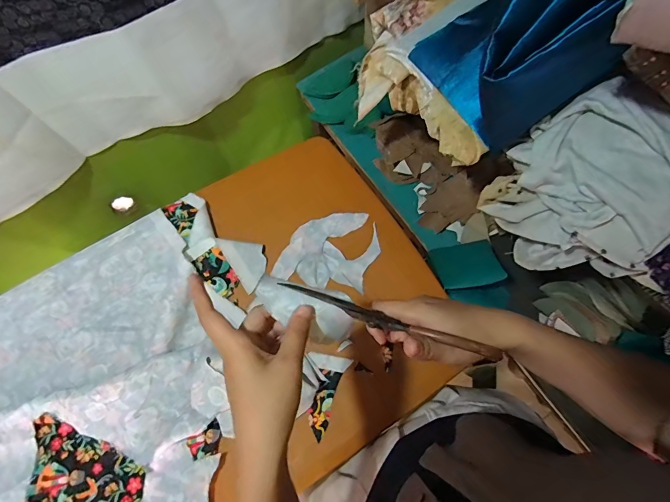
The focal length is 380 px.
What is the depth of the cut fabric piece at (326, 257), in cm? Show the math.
Endpoints: (281, 252), (380, 252)
Physical size ≈ 16.3 cm
Apparent size = 380 − 281 = 99 px
Depth = focal length × physical size / apparent size = 380 × 16.3 / 99 = 62.6 cm
